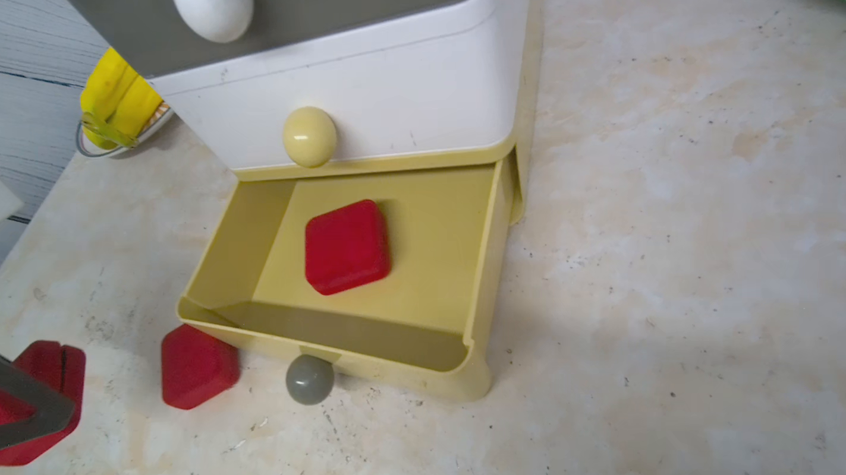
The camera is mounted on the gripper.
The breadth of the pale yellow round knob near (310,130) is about 2.8 cm.
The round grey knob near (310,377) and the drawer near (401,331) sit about 6.4 cm from each other.
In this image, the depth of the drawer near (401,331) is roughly 25.8 cm.
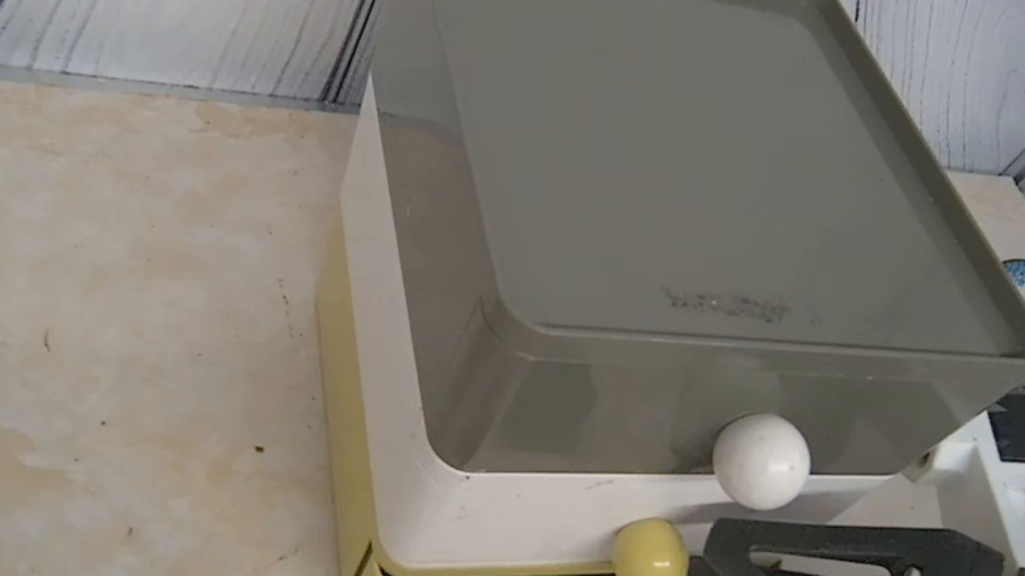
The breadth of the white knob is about 2.8 cm.
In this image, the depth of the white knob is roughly 26.0 cm.
